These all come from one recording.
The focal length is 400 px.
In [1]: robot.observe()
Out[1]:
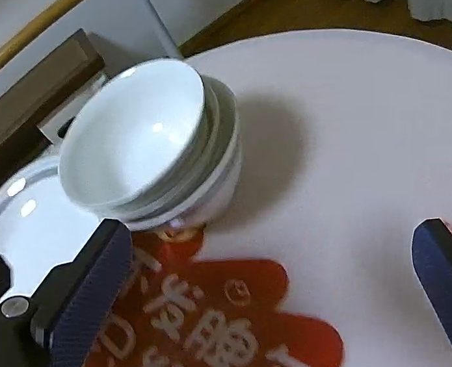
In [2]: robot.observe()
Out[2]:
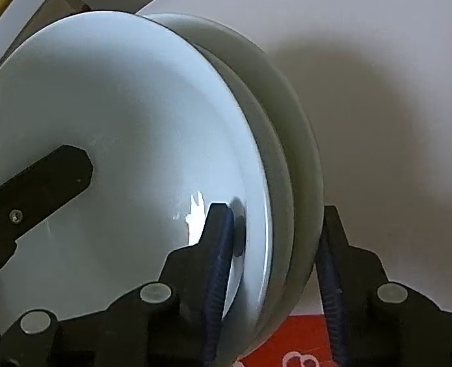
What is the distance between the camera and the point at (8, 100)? 13.5cm.
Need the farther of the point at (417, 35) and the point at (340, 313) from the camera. The point at (417, 35).
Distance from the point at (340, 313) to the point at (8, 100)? 13.3cm.
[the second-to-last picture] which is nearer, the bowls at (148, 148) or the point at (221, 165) The point at (221, 165).
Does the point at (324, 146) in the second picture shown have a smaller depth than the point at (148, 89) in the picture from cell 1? Yes.
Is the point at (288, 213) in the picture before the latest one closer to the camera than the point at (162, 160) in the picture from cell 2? No.
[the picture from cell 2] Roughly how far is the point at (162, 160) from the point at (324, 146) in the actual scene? 7.0cm.
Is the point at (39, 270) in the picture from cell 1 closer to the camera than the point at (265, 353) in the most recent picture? No.
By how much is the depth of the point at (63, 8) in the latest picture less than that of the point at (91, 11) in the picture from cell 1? 30.6cm.
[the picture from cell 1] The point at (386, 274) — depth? 21.4cm.
